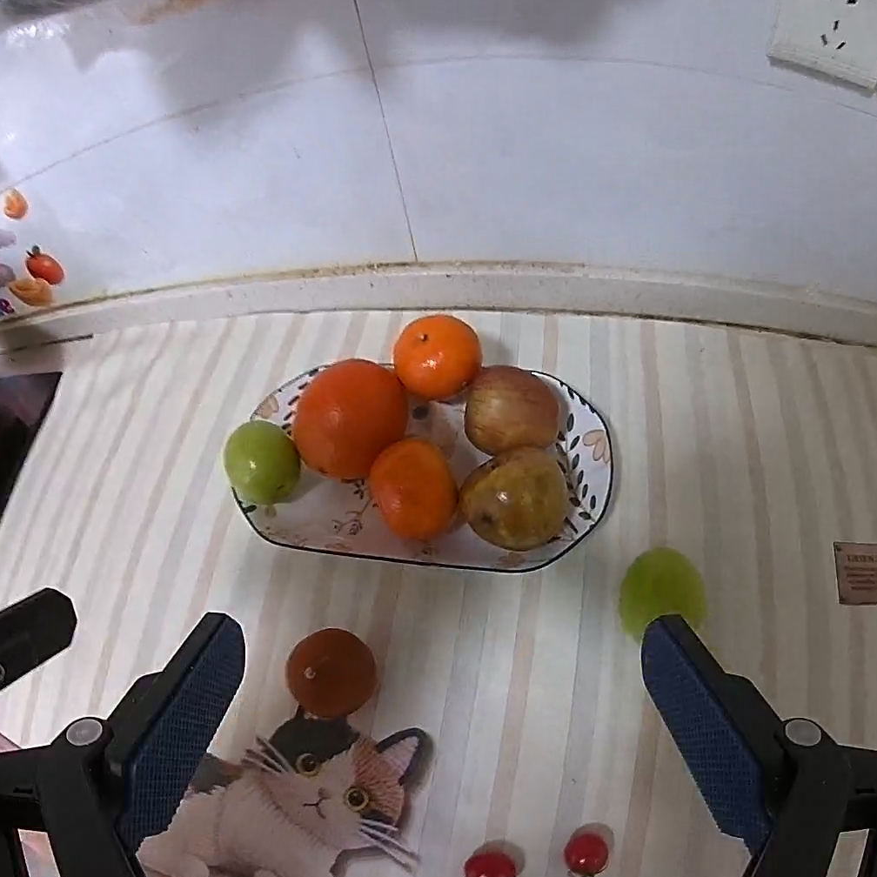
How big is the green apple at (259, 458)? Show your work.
True size: about 6.2 cm
Endpoints: (243, 423), (279, 502)
Apparent size = sqrt((279 - 243)^2 + (502 - 423)^2) = 87 px
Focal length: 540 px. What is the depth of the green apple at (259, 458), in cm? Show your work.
Distance = focal length * true size / apparent size = 540 * 6.2 / 87 = 38.5 cm
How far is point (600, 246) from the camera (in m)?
0.409
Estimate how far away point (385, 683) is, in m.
0.333
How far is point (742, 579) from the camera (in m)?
0.328
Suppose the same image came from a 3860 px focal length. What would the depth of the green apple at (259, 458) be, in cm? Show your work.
Distance = focal length * true size / apparent size = 3860 * 6.2 / 87 = 275.1 cm
